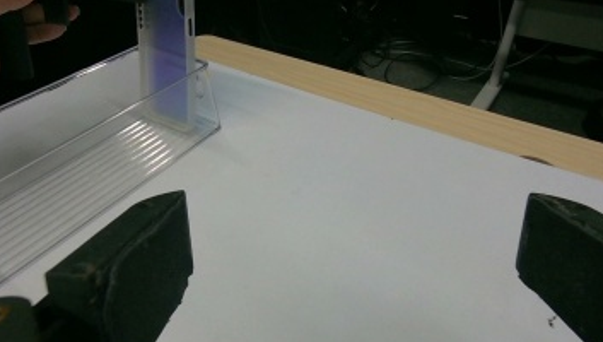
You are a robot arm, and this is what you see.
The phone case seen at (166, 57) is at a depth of 379 mm.
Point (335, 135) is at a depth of 378 mm.
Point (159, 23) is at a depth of 374 mm.
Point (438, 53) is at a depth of 1741 mm.
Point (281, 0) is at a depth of 1579 mm.
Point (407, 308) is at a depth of 236 mm.
